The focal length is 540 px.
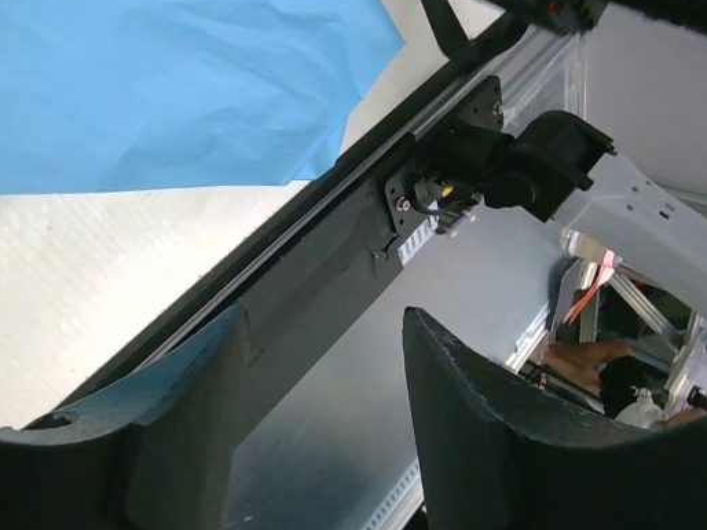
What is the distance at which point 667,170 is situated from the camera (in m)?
0.772

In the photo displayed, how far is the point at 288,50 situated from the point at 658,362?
363.2 cm

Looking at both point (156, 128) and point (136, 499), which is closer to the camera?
point (136, 499)

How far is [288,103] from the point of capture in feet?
1.018

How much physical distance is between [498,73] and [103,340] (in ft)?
1.576

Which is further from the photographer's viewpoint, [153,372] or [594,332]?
[594,332]

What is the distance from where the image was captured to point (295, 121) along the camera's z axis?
1.030 ft

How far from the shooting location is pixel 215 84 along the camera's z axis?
27.8 centimetres

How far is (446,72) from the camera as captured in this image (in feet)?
1.722

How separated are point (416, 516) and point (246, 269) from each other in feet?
2.048

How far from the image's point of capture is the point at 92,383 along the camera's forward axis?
14.01 inches

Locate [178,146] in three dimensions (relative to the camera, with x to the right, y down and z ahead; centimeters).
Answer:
(-8.8, -5.9, 26.6)

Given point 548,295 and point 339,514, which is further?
point 548,295

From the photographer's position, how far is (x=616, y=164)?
1.500ft

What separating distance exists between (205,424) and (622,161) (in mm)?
456

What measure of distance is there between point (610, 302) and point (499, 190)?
3369 millimetres

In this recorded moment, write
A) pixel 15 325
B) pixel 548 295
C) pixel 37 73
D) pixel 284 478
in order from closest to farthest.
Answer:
pixel 37 73, pixel 15 325, pixel 284 478, pixel 548 295

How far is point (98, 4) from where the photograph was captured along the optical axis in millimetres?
233

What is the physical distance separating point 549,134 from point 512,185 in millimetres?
52

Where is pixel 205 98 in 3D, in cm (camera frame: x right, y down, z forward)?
(-7.7, -8.6, 27.5)

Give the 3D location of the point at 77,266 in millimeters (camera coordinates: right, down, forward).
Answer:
(-169, 1, 322)

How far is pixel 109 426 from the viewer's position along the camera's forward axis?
0.225ft

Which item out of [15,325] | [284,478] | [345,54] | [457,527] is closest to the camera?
[457,527]
